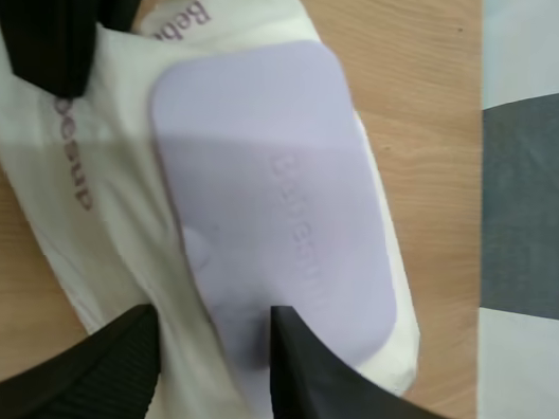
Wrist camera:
(1) Kindly provide the distance between the white wrapper located at (80, 216) and point (76, 4). Measure in centimetres. Reply in plain English.
Solution: The segment joining the white wrapper located at (80, 216) and point (76, 4) has a length of 5.7cm.
(2) Relative to the camera, is point (129, 415) farther off than the white wrapper located at (80, 216)? Write 1 for yes and 0 for no.
Solution: 0
(3) Hey, which is nearer the camera, point (465, 296) or point (372, 205)? Reply in plain English.
Solution: In the depth comparison of point (465, 296) and point (372, 205), the closer one is point (372, 205).
(4) Depth reading at point (76, 4), in centimetres? Reply in plain English.
Solution: The distance between the lens and point (76, 4) is 8.9cm.
(5) At what distance from the camera does point (354, 295) appear, in centimetres? Reply in plain English.
Solution: The image puts point (354, 295) at a depth of 14.0cm.
